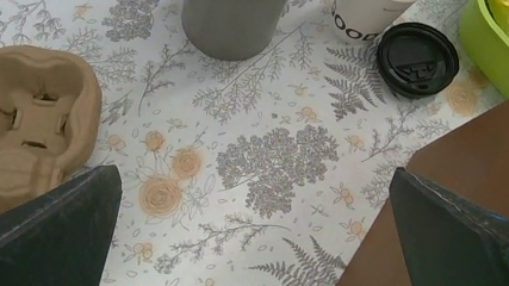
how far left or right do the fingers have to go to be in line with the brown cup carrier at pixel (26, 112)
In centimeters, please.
Left: 20.8 cm

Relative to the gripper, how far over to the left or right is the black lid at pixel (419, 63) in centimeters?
Right: 18.2 cm

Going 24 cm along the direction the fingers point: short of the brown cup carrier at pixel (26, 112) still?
Nope

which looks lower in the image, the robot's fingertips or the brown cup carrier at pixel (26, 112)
The robot's fingertips

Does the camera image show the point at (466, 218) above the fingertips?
Nope

